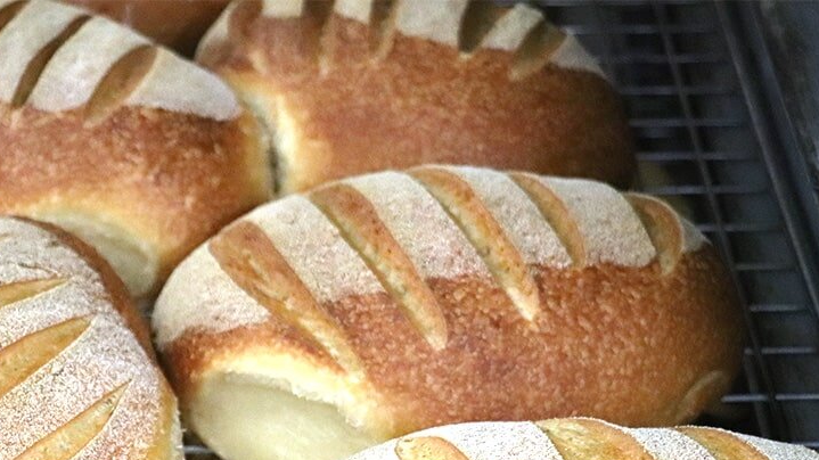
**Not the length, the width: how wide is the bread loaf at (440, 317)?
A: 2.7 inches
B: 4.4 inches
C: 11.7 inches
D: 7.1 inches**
B

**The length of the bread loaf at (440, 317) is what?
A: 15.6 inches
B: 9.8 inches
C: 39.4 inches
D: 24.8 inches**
B

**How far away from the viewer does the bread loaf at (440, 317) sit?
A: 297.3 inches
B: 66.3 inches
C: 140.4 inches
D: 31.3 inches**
D

